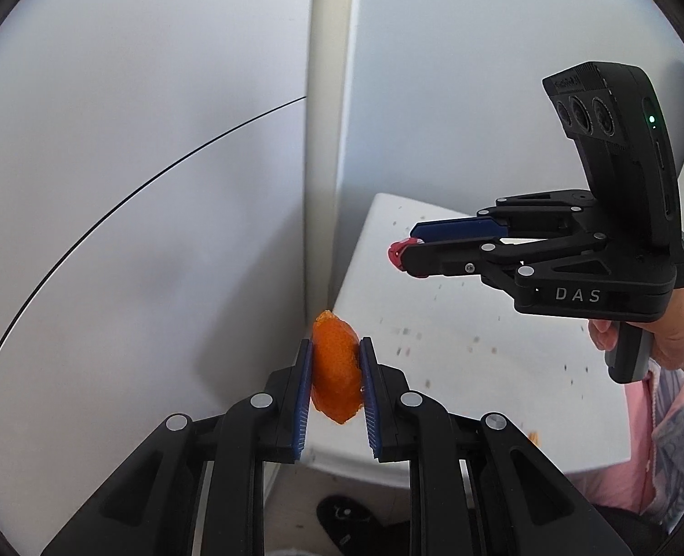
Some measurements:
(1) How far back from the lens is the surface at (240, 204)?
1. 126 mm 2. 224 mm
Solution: 2.
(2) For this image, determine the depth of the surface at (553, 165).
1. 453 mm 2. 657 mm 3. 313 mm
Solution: 3.
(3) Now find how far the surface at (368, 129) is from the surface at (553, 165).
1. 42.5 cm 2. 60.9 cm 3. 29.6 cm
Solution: 3.
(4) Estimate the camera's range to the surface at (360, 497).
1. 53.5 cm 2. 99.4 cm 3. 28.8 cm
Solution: 1.
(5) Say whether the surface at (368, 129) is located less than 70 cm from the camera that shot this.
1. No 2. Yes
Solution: 2.
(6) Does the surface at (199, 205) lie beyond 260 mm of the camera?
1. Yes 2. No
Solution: 2.
